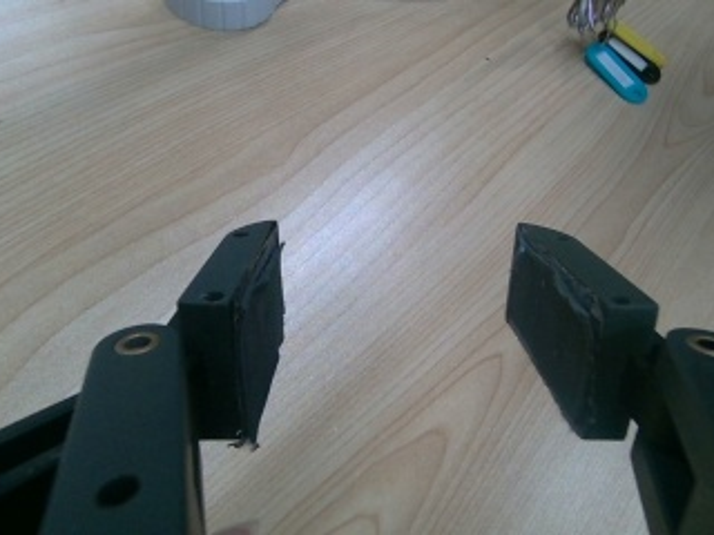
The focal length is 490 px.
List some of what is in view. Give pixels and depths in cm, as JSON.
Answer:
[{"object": "tags", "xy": [619, 61], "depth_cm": 28.7}]

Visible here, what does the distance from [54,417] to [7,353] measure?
4.41 inches

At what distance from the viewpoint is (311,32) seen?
10.22 inches

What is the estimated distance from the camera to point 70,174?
192 mm

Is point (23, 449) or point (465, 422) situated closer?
point (23, 449)

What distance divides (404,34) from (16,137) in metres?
0.199

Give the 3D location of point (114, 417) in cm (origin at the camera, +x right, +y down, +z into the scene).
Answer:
(-3.0, 1.9, 6.1)

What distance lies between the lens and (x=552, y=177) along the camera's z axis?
0.796 feet

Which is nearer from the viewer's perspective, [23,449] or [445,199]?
[23,449]

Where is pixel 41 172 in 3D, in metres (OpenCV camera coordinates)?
(-0.123, -0.037, 0.190)

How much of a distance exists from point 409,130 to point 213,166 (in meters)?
0.096

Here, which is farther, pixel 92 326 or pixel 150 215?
pixel 150 215

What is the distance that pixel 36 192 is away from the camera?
18.6cm

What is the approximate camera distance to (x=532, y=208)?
0.230 metres

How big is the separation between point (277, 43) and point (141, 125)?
0.085m

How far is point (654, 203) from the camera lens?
0.248 m

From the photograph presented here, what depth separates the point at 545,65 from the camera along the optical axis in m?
0.286

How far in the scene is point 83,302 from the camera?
0.170 m
